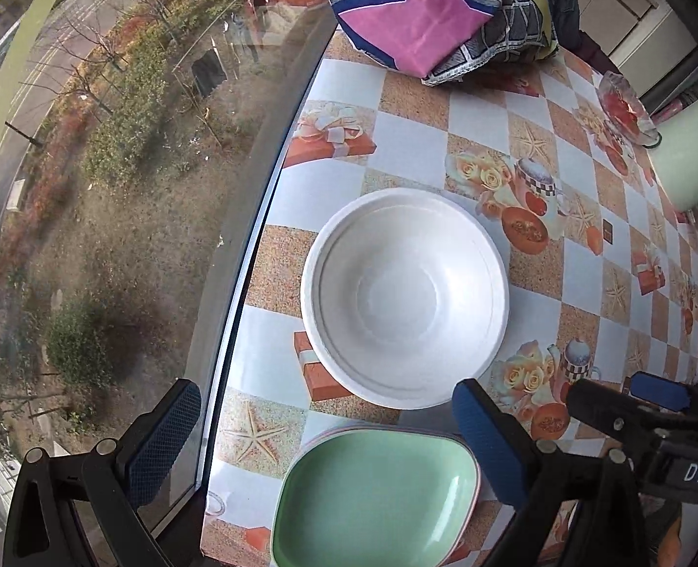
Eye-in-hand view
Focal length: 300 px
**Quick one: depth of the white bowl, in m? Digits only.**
0.22

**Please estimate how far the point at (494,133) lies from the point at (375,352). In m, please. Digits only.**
0.24

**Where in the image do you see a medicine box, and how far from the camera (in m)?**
no medicine box in this image

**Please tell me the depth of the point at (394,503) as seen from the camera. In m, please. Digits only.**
0.20

